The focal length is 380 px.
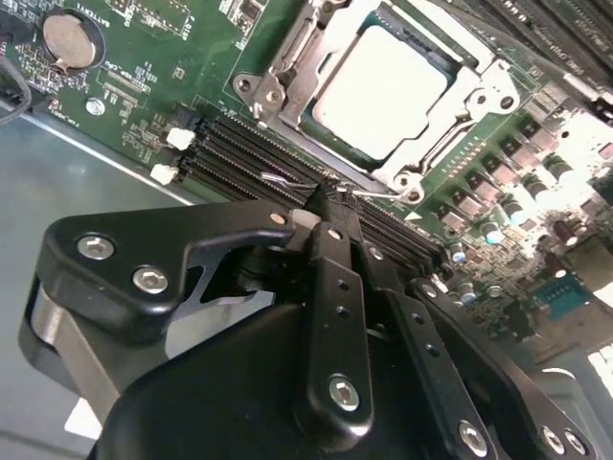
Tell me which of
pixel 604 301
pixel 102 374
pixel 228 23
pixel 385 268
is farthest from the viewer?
pixel 604 301

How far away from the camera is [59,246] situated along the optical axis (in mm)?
67

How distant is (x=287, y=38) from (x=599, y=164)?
0.485 feet

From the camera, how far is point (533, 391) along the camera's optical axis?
89 millimetres

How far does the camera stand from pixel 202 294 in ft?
0.328

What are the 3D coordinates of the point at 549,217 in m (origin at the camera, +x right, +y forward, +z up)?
(0.122, 0.188, 0.006)

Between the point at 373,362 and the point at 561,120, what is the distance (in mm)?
142

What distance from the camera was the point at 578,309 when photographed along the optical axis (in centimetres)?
20.5

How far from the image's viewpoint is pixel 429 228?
0.197 meters

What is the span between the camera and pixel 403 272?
0.211m

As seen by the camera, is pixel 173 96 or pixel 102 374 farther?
pixel 173 96

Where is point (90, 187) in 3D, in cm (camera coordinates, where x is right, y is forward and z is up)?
(-10.1, 17.8, 1.9)

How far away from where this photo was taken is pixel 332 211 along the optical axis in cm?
13.7

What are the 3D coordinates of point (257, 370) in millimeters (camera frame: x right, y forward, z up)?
(-8, 68, -25)

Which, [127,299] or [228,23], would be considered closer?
[127,299]

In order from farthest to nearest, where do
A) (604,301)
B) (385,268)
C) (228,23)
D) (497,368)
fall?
1. (604,301)
2. (228,23)
3. (385,268)
4. (497,368)

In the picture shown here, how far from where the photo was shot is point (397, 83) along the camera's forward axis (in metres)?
0.147

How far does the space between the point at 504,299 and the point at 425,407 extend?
18.3 centimetres

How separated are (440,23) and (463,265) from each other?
0.412 ft

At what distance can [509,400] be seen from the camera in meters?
0.085

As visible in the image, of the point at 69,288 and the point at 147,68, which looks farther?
the point at 147,68

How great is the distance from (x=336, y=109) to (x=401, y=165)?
39mm

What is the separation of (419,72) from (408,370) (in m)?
0.113
